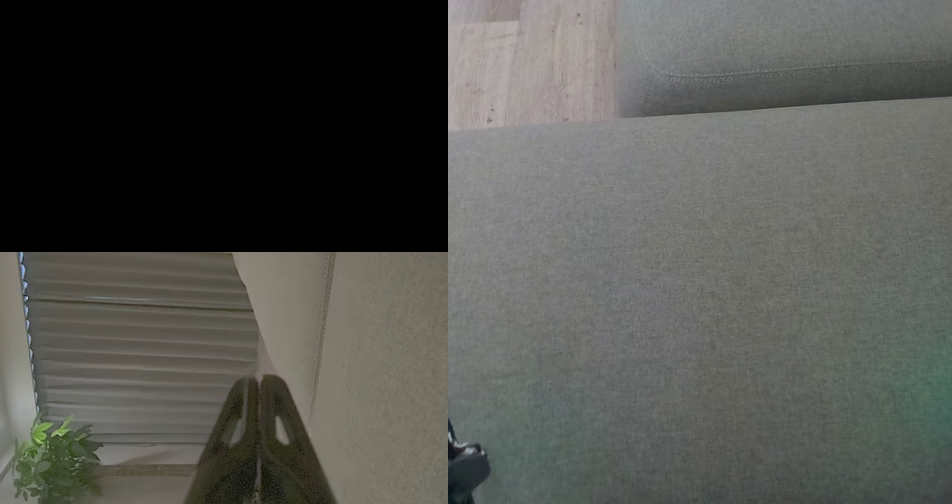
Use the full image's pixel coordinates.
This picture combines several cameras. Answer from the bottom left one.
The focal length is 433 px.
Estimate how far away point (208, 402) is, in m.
4.248
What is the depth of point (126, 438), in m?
4.308
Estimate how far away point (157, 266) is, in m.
3.754
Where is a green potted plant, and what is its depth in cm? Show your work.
Location: (55, 466)
Opposite edges: (14, 468), (95, 472)
Size in the image = √((95 - 14)² + (472 - 468)²) = 81 px
Physical size ≈ 62.7 cm
Distance from the camera = focal length · physical size / size in the image = 433 · 62.7 / 81 = 335.2 cm
